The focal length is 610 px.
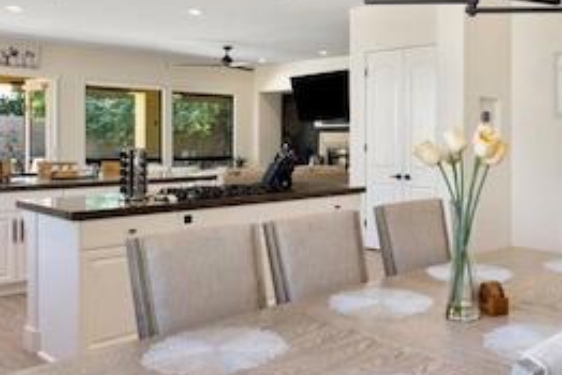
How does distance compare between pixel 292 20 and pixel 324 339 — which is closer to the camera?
pixel 324 339

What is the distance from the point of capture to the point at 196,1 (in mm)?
6666

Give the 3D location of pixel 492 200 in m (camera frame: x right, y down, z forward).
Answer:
(1.46, 0.09, 4.03)

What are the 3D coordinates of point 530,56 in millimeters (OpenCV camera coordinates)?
(1714, -895, 3918)

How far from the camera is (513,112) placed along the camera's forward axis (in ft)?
13.4

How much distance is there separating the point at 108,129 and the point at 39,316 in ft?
24.3

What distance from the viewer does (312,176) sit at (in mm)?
6236

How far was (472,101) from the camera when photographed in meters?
4.01

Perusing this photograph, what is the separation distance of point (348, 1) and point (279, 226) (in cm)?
468

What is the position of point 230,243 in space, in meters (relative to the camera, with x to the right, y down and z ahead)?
(-0.15, 0.18, 2.09)

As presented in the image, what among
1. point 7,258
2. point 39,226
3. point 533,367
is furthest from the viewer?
point 7,258

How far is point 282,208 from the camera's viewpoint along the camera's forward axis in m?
4.15

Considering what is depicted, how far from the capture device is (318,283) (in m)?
2.27

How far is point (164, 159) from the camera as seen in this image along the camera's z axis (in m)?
11.2

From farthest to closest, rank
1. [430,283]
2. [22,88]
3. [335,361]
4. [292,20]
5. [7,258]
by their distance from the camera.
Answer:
[22,88] > [292,20] > [7,258] > [430,283] > [335,361]

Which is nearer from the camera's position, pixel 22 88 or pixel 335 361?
pixel 335 361

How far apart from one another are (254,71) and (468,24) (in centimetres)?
864

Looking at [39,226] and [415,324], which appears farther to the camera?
[39,226]

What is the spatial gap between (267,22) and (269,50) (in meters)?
2.46

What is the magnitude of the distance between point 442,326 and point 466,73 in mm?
2611

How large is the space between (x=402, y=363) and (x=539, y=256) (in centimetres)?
152

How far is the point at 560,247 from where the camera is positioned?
3.81m

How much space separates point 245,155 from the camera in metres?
12.4
